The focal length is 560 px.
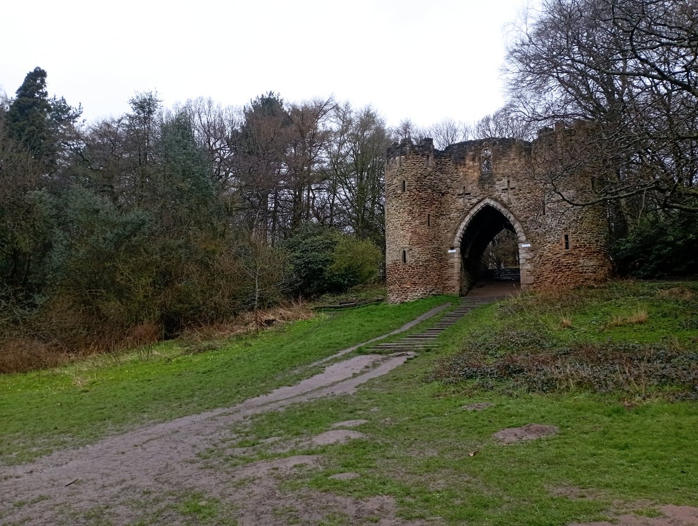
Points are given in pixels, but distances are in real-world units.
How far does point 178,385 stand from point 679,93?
11911 mm

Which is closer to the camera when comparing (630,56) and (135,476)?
(135,476)

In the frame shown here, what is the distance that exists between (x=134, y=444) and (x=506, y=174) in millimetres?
19370

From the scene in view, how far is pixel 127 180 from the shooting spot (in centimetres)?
2780

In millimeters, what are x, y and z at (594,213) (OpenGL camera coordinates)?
(9639, 1928, -21781)

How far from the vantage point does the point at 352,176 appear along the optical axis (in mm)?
33844

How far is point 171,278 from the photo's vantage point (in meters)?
22.1

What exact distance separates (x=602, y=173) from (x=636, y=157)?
2.54 metres

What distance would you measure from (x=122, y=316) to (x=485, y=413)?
16.2 metres

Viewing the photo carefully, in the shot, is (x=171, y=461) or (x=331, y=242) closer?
(x=171, y=461)

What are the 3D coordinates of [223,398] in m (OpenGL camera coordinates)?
(-2.49, -2.68, -11.02)

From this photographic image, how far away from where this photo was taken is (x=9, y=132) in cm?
2848

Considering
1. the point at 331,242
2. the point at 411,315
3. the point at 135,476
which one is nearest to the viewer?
the point at 135,476

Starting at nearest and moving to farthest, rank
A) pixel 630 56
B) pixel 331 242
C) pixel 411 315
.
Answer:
pixel 630 56 < pixel 411 315 < pixel 331 242

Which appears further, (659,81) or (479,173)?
(479,173)

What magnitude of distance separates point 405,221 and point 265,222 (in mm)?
10970

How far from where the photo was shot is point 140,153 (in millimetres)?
27969

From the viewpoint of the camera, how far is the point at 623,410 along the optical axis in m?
7.52

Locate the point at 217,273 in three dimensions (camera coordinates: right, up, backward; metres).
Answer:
(-5.28, -0.41, -22.34)

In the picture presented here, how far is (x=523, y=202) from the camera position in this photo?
920 inches

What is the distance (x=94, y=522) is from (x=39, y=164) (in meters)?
24.6

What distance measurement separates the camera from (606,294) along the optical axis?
58.9 feet

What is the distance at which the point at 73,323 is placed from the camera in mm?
20125
